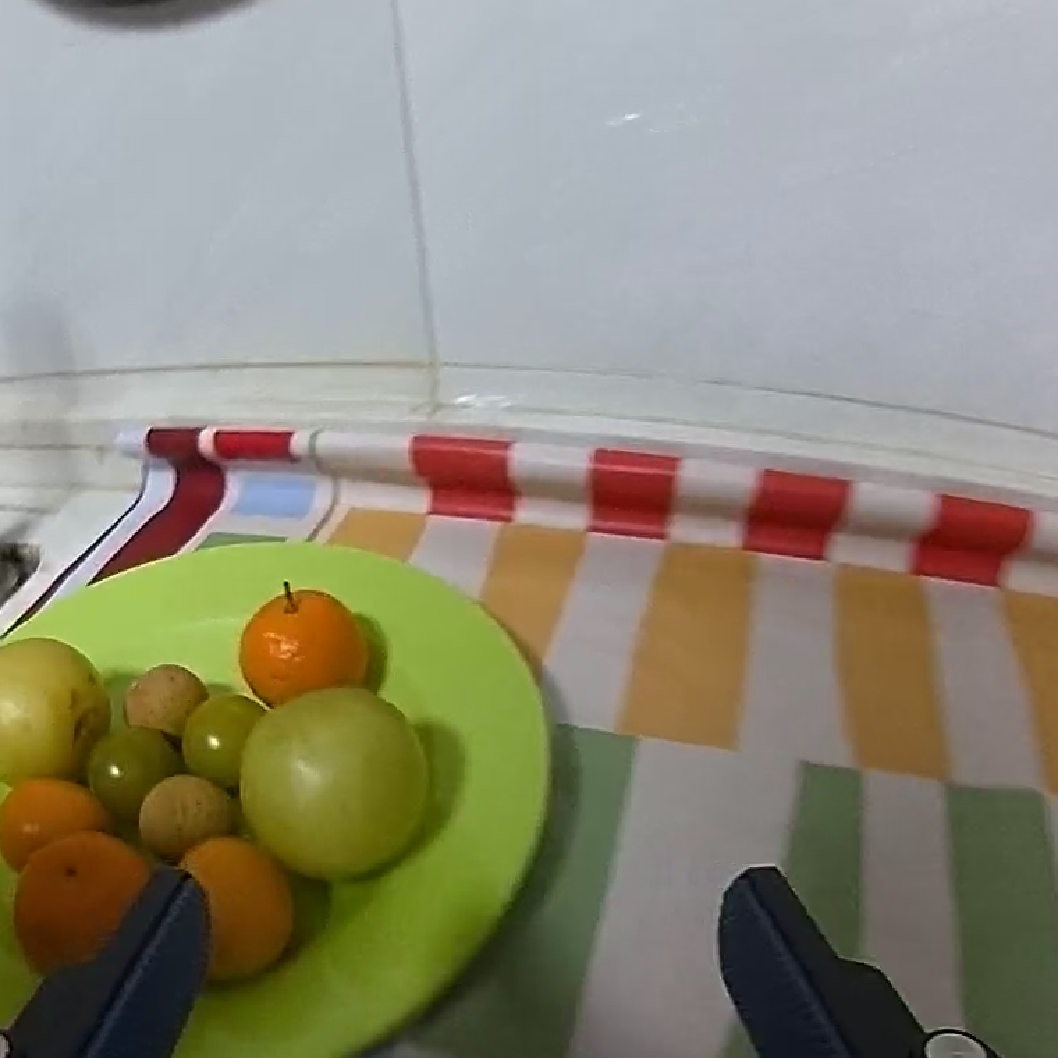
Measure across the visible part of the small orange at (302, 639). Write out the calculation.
Physical size ~ 3.8 cm
Opposite edges: (240, 655), (358, 625)
Size in the image = sqrt((358 - 240)**2 + (655 - 625)**2) = 122 px
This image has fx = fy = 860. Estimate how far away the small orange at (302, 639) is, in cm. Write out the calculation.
Distance = focal length * physical size / size in the image = 860 * 3.8 / 122 = 26.8 cm
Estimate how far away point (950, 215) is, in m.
0.242
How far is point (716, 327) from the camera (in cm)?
30.3
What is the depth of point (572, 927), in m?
0.214
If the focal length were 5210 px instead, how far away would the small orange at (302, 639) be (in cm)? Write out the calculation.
Distance = focal length * physical size / size in the image = 5210 * 3.8 / 122 = 162.3 cm
